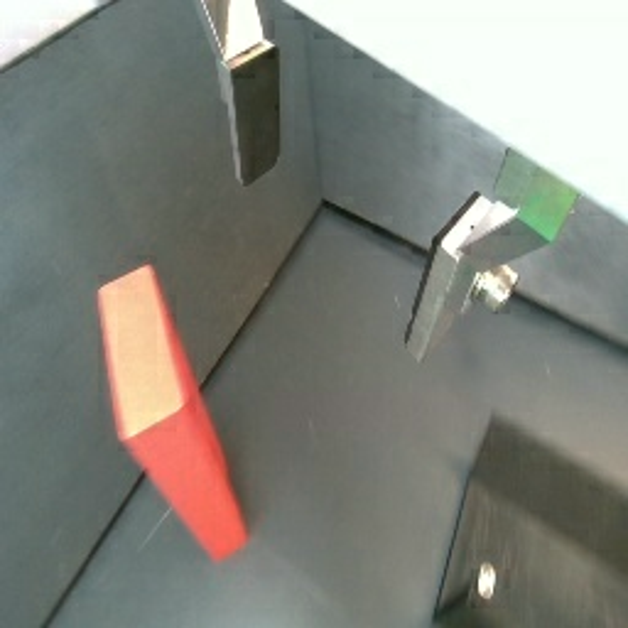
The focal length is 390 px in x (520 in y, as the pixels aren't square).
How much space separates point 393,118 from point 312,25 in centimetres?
11.8

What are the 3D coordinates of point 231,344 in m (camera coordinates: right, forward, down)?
(-0.066, 0.340, 0.018)

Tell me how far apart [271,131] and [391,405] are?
0.676 feet

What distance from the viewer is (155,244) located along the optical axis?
0.298m

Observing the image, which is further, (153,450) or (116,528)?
(116,528)

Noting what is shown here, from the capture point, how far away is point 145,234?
29.4 centimetres

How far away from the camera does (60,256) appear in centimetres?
25.7

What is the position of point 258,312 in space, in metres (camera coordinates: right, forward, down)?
(-0.044, 0.356, -0.003)

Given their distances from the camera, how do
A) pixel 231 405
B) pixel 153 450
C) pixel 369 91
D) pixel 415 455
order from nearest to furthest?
pixel 153 450 → pixel 415 455 → pixel 231 405 → pixel 369 91

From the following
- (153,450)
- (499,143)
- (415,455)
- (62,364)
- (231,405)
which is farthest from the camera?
(499,143)

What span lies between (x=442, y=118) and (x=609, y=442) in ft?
0.796

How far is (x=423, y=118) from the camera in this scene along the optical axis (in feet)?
1.190

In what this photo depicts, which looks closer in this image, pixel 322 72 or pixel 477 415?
pixel 477 415

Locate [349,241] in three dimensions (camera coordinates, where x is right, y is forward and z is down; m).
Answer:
(0.044, 0.395, -0.058)

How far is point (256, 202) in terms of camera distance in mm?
359

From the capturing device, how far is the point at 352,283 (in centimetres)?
36.9

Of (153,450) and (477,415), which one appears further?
(477,415)

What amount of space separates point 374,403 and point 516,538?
118 millimetres

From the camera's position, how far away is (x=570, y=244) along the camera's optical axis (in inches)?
12.79

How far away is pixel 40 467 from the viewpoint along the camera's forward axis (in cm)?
24.2

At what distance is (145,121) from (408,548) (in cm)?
30.7

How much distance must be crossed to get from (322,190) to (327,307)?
11.3 centimetres

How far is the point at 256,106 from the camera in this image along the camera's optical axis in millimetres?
146
